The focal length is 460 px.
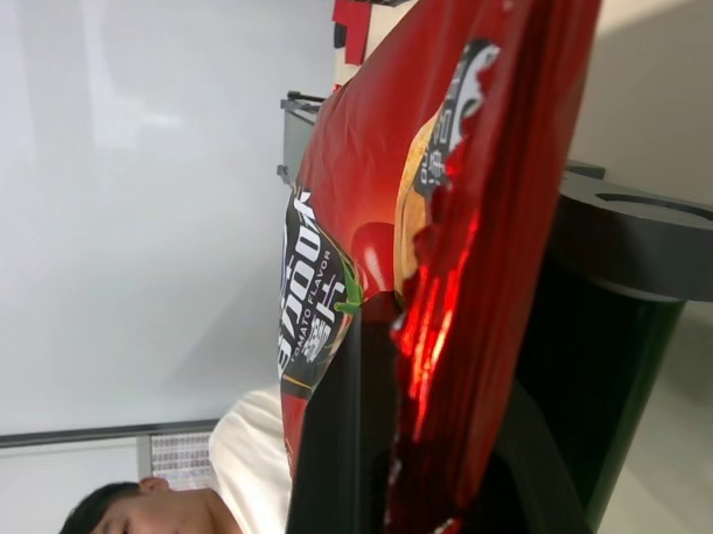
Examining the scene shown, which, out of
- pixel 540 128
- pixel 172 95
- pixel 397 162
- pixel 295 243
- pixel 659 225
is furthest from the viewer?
pixel 172 95

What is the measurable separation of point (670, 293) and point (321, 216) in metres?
0.093

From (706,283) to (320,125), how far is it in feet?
0.415

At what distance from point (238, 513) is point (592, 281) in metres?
0.835

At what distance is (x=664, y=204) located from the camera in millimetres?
96

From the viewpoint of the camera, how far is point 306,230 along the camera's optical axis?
6.03 inches

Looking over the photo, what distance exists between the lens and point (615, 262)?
0.262ft

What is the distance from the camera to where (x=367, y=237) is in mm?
105

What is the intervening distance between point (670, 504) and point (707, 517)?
0.012 m

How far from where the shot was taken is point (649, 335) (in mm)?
85

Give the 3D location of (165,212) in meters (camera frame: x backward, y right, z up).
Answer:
(-0.846, -0.349, 0.099)

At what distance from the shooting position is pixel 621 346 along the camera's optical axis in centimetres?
8.8

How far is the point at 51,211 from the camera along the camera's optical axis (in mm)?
800

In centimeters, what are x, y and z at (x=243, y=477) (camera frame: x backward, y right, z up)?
(-78.6, -19.2, -36.0)

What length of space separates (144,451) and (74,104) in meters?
0.676

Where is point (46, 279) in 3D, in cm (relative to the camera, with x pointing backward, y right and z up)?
(-83.3, -56.1, -2.2)

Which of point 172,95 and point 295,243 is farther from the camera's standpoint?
point 172,95

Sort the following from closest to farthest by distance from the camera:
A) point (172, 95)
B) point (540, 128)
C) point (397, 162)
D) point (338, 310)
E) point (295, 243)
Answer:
1. point (540, 128)
2. point (397, 162)
3. point (338, 310)
4. point (295, 243)
5. point (172, 95)

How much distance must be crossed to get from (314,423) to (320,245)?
3.21 inches

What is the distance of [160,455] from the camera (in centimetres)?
95.0

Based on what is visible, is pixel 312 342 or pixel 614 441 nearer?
pixel 614 441

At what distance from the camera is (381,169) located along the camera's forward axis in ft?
0.337
